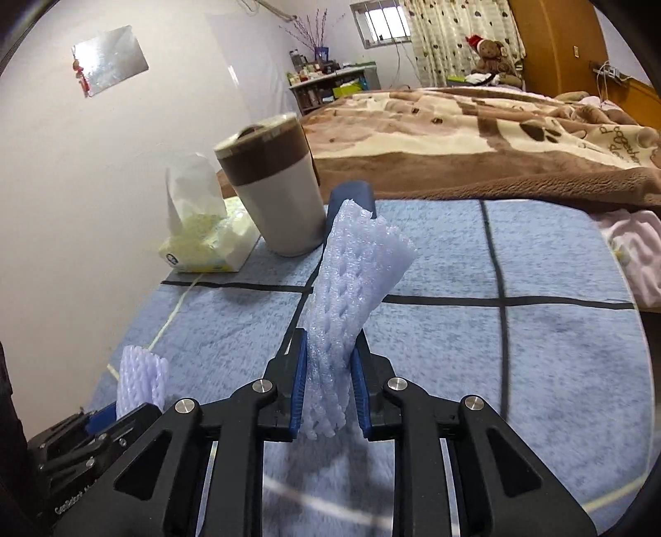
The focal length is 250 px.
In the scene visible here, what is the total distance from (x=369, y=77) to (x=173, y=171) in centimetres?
221.8

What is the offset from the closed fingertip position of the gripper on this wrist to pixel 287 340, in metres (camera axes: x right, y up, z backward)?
(-0.030, -0.017, -0.068)

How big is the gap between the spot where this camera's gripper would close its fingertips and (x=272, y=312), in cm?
10.7

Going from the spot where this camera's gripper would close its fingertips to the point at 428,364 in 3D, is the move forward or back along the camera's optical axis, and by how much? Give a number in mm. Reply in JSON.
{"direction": "forward", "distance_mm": 20}

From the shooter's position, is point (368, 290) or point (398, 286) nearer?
point (368, 290)

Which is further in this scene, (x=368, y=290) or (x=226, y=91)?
(x=226, y=91)

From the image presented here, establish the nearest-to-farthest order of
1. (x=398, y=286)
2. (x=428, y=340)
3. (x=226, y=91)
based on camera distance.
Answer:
(x=428, y=340) → (x=398, y=286) → (x=226, y=91)

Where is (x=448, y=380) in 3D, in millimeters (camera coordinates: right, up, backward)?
(78, -67, -136)

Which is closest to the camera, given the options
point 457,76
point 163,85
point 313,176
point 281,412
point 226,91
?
point 281,412

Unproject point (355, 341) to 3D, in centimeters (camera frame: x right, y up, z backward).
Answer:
(1.3, -2.8, -10.3)

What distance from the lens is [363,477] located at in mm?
111

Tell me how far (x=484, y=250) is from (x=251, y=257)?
25.1cm

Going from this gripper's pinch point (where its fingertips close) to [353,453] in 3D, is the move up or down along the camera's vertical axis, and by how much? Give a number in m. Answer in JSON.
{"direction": "down", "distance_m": 0.070}

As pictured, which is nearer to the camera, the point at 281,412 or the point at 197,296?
the point at 281,412

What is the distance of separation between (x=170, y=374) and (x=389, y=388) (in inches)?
8.96

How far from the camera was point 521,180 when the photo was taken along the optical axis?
27.2 centimetres

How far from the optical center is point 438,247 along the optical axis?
0.215m

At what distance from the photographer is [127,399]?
120 millimetres

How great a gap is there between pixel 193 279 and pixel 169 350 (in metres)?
0.110

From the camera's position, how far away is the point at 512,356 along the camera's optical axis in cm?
12.8

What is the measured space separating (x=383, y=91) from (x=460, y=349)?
1538mm

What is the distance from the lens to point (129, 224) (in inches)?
36.94

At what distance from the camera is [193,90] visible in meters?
1.065

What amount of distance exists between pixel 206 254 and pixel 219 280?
0.037m

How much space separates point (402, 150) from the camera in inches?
19.91

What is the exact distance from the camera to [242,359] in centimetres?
19.7

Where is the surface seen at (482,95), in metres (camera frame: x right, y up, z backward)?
(0.816, 0.920, -0.870)
